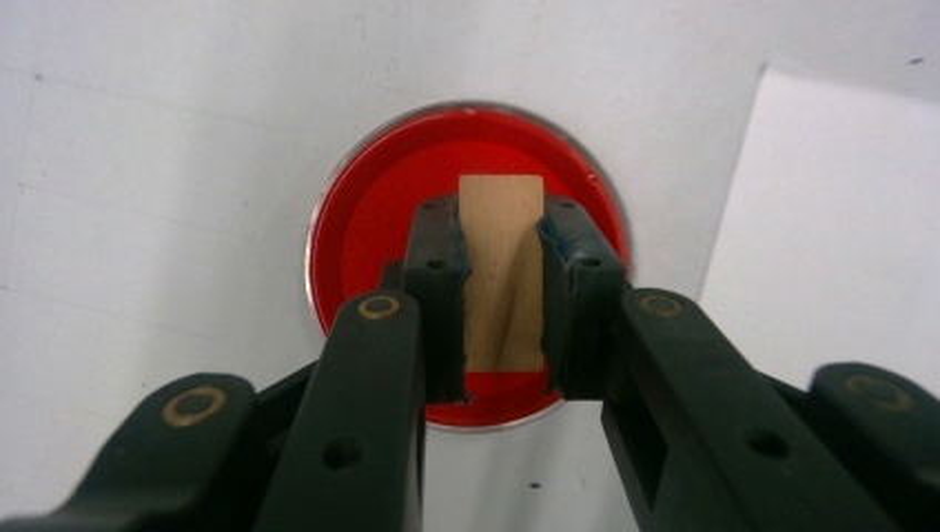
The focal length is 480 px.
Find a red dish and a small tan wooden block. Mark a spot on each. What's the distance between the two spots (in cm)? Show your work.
Red dish: at (448, 140), depth ≈ 11.3 cm
Small tan wooden block: at (499, 198), depth ≈ 9.4 cm
Difference in the image plane ≈ 2.0 cm
Depth difference = 11.3 − 9.4 = 1.9 cm
Distance = √(difference in the image plane² + depth difference²) = √(2.0² + 1.9²) = 2.8 cm
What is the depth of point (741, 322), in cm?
12.6
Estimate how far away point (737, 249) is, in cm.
12.4
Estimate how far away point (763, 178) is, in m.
0.12
